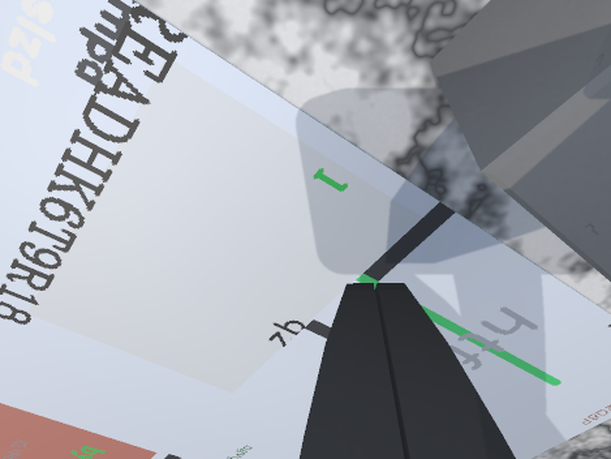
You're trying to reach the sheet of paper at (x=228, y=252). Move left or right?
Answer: left
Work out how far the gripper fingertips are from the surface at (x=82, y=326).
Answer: approximately 0.070 m
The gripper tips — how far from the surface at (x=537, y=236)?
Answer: approximately 0.037 m
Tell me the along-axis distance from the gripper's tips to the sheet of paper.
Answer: approximately 0.013 m
